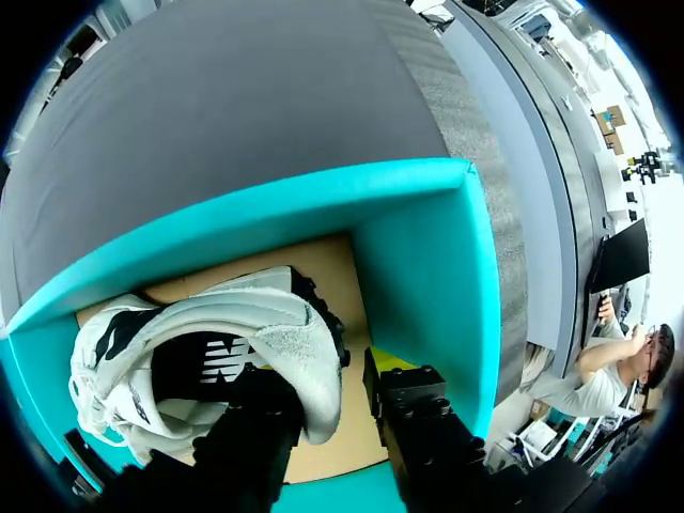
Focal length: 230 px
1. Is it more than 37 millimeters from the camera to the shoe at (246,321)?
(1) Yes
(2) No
(1) Yes
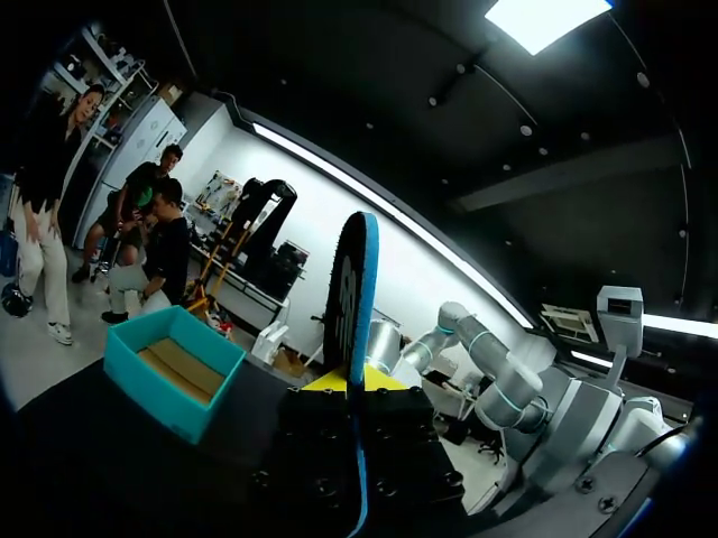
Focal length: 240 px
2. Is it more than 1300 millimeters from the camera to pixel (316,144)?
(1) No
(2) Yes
(2) Yes
